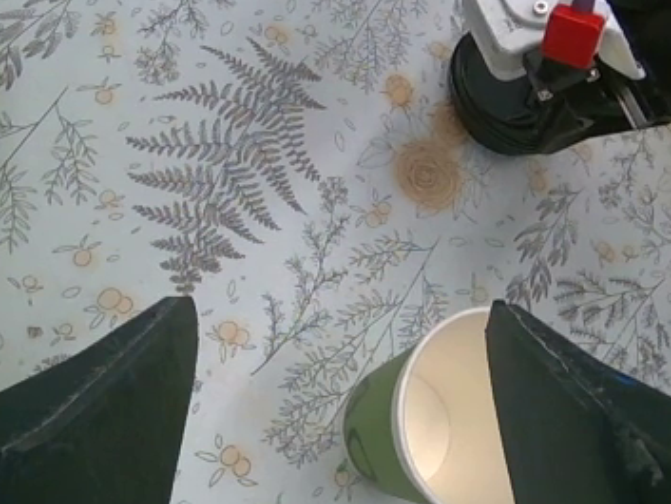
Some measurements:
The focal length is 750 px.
**In gripper-forward terms, how far away is the outer cup seen at (421, 425) from the tips? Use a full sentence.**
Ignoring sideways offset, the outer cup seen at (421, 425) is ahead of the fingertips along the gripper's pointing direction by 3.6in.

**Do I correct left or right to get aligned with the outer cup seen at (421, 425)? Use a full sentence.**
The outer cup seen at (421, 425) lies to the gripper's right.

